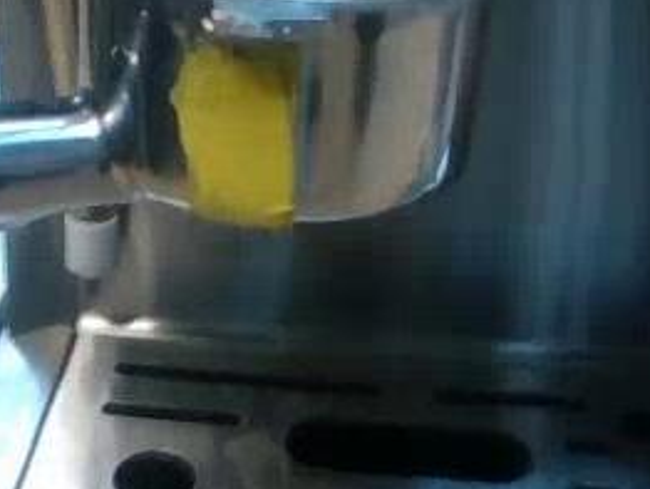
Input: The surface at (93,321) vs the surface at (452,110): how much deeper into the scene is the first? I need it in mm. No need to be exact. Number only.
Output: 166
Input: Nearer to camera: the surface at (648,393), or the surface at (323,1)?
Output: surface at (323,1)
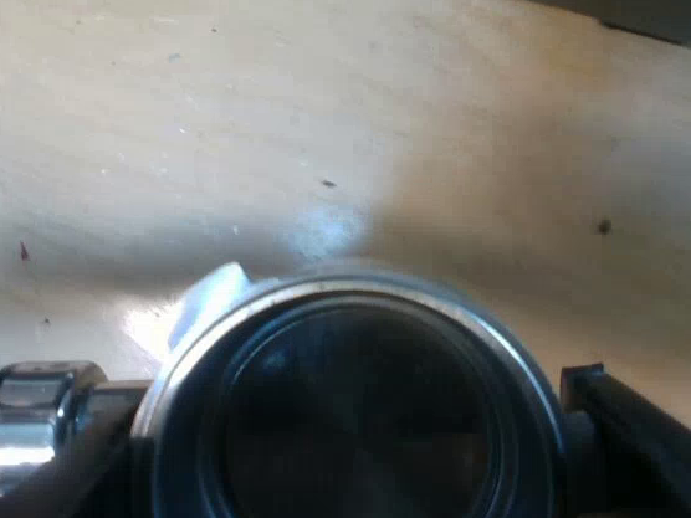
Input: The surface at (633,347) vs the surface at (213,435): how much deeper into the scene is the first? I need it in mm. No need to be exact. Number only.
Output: 121
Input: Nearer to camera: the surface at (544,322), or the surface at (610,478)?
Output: surface at (610,478)
